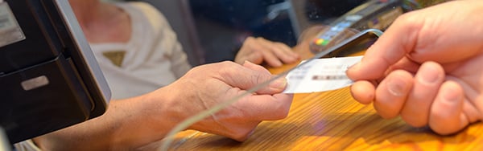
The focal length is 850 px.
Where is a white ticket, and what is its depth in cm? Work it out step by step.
Location: (320, 75)
Edge pixels: (287, 84), (361, 58)
Size in the image = √((361 - 287)² + (84 - 58)²) = 78 px
Physical size ≈ 6.3 cm
Depth = focal length · physical size / size in the image = 850 · 6.3 / 78 = 68.7 cm
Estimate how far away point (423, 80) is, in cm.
61.8
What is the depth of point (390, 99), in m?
0.632
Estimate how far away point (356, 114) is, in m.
0.701
